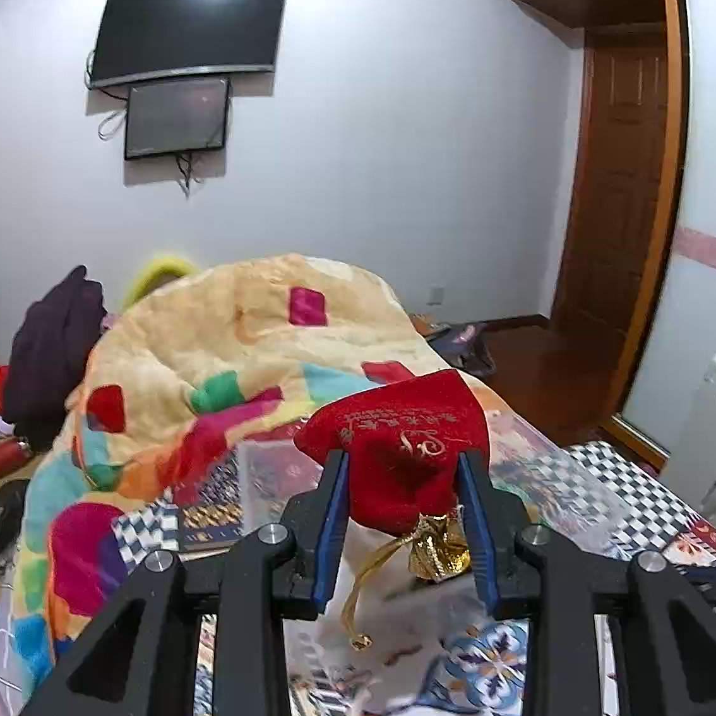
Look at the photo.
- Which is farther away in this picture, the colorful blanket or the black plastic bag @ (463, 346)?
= black plastic bag
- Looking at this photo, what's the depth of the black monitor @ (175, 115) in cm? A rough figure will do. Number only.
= 99
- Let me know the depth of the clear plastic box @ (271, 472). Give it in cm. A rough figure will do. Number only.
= 29
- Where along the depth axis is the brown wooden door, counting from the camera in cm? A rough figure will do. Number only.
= 181
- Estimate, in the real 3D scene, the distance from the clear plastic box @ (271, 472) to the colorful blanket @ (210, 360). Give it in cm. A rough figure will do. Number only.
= 45
